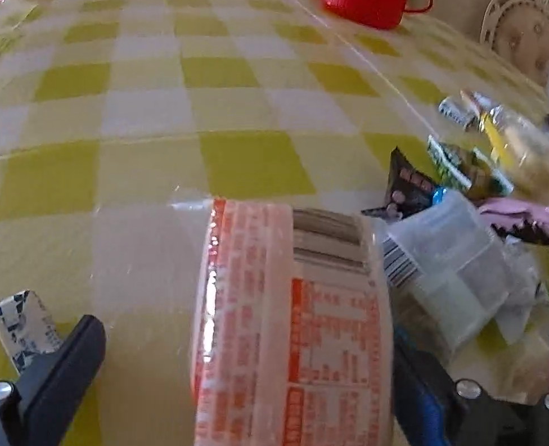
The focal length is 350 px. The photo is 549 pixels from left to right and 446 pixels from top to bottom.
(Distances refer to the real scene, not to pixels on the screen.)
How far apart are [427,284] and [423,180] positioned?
0.077 m

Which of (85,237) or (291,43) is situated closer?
(85,237)

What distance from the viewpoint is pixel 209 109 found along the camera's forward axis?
219 millimetres

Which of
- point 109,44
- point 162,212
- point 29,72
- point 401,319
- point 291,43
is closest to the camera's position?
point 401,319

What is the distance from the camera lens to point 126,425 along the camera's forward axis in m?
0.095

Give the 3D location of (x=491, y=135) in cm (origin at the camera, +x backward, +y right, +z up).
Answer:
(-26.3, 19.9, 7.8)

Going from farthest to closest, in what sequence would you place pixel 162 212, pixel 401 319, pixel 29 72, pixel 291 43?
pixel 291 43
pixel 29 72
pixel 162 212
pixel 401 319

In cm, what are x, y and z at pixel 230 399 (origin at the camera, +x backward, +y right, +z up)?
(-6.5, -0.8, -3.6)

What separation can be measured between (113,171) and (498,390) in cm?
22.8

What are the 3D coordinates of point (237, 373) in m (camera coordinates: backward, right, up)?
(-0.068, -0.007, -0.032)

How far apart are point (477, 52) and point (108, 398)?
2.707ft

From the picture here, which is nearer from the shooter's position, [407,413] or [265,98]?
[407,413]

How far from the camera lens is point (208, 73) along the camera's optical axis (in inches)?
9.91

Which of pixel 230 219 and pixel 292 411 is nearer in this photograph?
pixel 292 411

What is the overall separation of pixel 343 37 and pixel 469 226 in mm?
340

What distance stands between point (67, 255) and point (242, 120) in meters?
0.138

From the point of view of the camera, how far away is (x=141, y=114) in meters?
0.202

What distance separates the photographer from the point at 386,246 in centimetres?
13.9

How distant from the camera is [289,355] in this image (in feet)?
0.240

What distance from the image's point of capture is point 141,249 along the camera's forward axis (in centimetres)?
14.1

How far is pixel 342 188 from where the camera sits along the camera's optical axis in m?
0.195

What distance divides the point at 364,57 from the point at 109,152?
304 mm

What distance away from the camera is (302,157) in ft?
0.673
